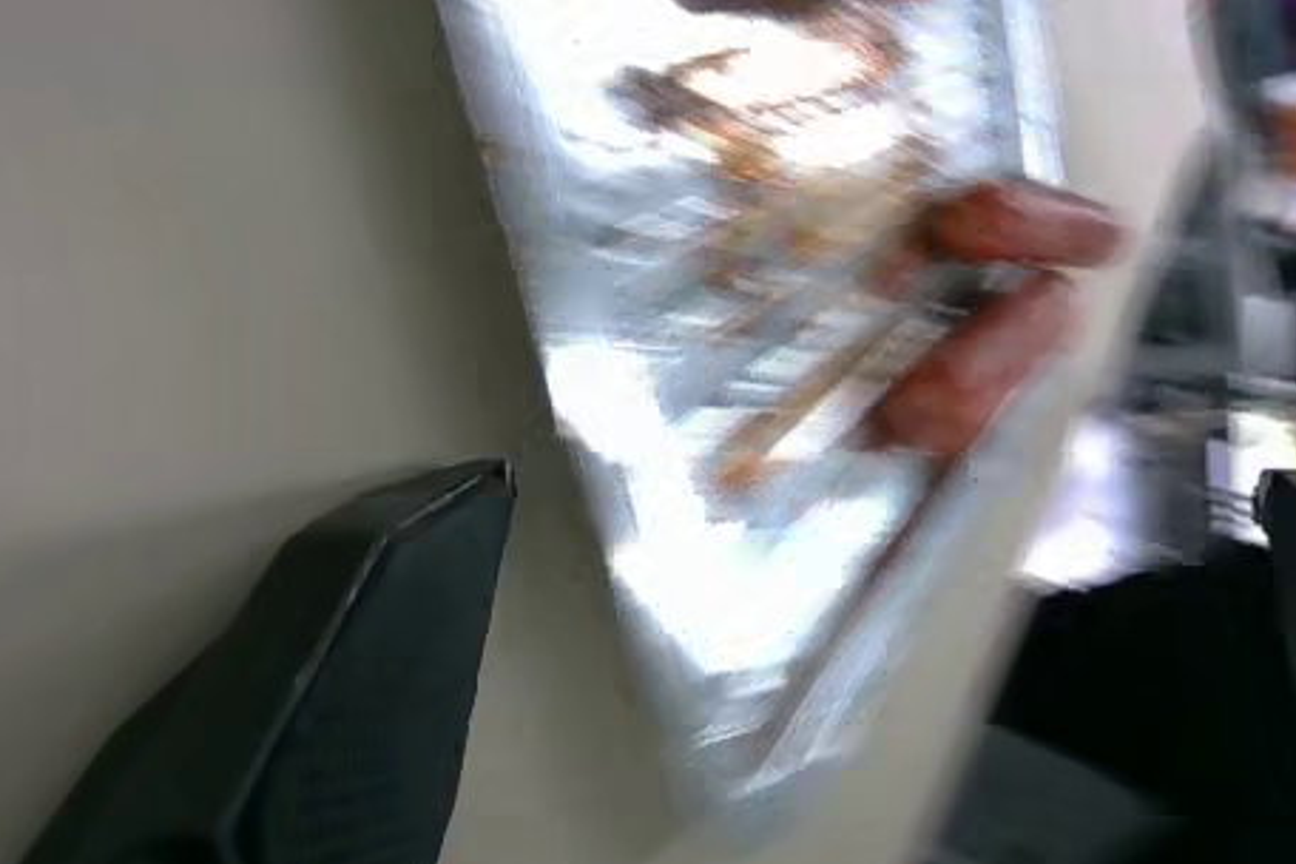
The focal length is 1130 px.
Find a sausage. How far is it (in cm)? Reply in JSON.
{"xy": [939, 407], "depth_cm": 18.0}
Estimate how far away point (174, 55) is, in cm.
8.1
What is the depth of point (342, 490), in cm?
9.3
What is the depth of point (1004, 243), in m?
0.204
